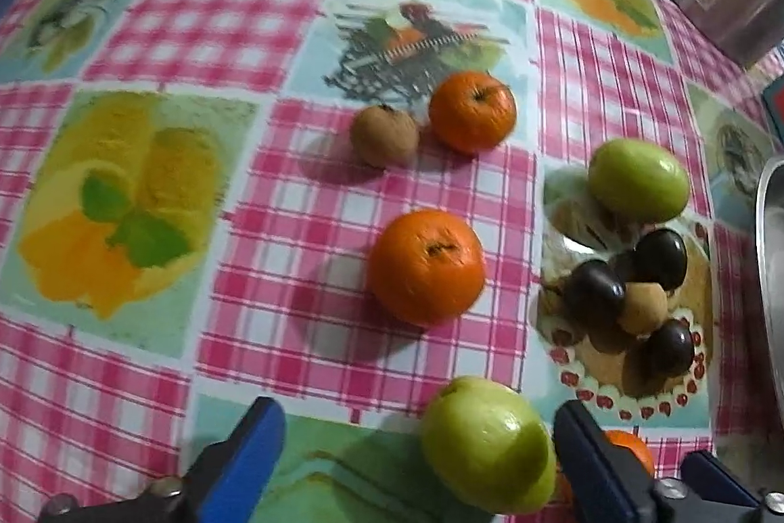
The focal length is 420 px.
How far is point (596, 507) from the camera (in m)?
0.079
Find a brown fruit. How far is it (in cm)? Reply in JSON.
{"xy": [384, 136], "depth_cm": 14.8}
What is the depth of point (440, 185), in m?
0.171
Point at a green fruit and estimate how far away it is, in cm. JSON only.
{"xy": [487, 452], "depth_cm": 11.4}
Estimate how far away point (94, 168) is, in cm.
14.2
